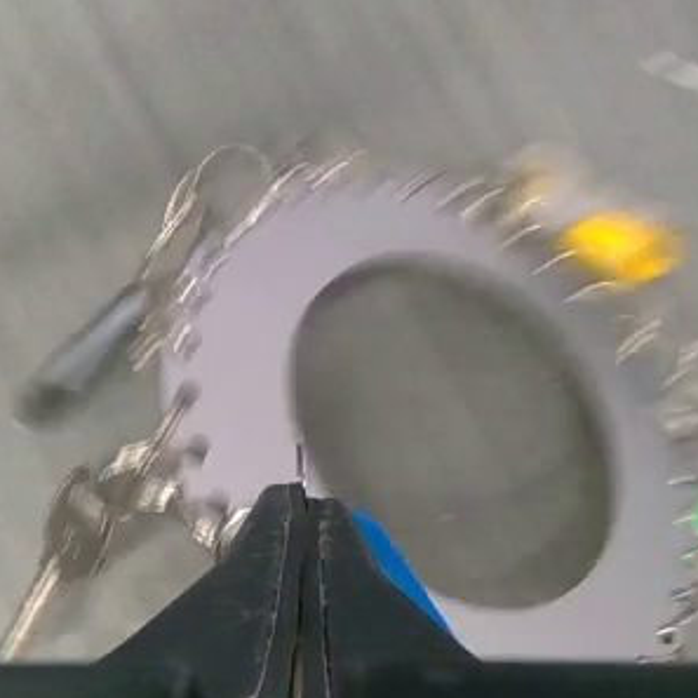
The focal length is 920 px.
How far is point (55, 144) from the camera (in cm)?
25.2
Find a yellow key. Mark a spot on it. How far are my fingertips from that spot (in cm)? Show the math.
Where the fingertips would meet: pixel (301, 519), depth ≈ 14.9 cm
Yellow key: pixel (631, 250), depth ≈ 25.4 cm
Forward = object depth - fingertip depth = 25.4 - 14.9 = 10.5 cm
Right of the fingertips ≈ 8.9 cm
Down from the fingertips ≈ -6.2 cm
Distance = √(forward² + right² + down²) = √(10.5² + 8.9² + (-6.2)²) = 15.1 cm
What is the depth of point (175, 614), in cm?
9.5
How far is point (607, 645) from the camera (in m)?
0.19
